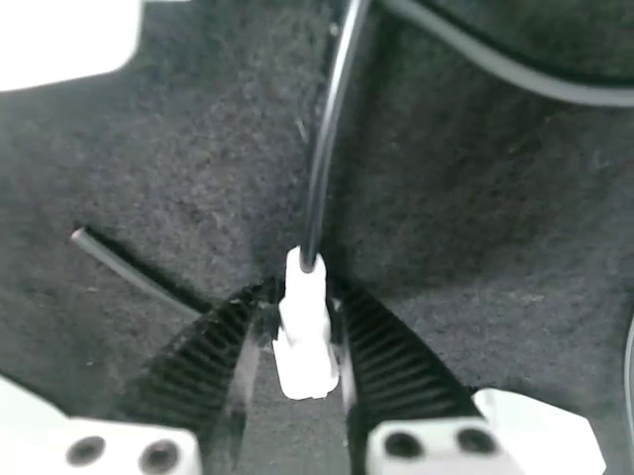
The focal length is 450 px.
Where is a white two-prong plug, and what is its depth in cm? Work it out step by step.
Pixel: (305, 341)
Edge pixels: (279, 326), (330, 319)
Size in pixels = √((330 - 279)² + (326 - 319)²) = 51 px
Physical size ≈ 1.4 cm
Distance = focal length · physical size / size in pixels = 450 · 1.4 / 51 = 12.4 cm
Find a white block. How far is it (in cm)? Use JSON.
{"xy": [58, 39], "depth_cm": 5.3}
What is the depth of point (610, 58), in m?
0.077
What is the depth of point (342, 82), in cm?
7.8
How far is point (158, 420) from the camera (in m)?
0.081
